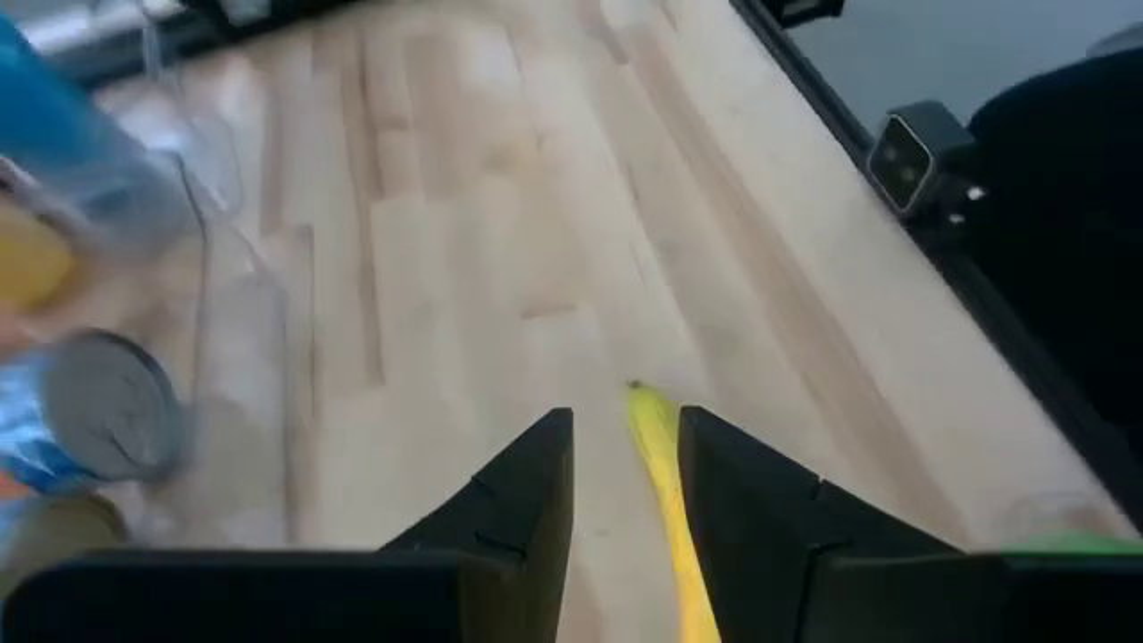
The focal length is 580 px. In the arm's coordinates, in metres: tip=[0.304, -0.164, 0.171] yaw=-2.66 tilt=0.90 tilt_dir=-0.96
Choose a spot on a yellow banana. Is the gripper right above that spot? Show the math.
Yellow banana: at (652, 413)
Spot straight below the gripper: (663, 573)
Gap right in the picture ≈ 0.000 m
Gap up in the picture ≈ 0.069 m
Picture right, in the arm's axes = (cos(yaw), sin(yaw)) = (cos(-2.66), sin(-2.66)) = (-0.886, -0.463)
Picture up, in the arm's axes = (-sin(yaw), cos(yaw)) = (0.463, -0.886)
Move = gap right · picture right + gap up · picture up = 0.000 · (-0.886, -0.463) + 0.069 · (0.463, -0.886) = (0.032, -0.061) m
Target = tip + move = (0.304, -0.164) + (0.032, -0.061) = (0.336, -0.225) m
Length of the move = √(0.032² + (-0.061)²) = 0.069 m
Lined up (within 0.02 m)? 0.069 ≥ 0.02, so no
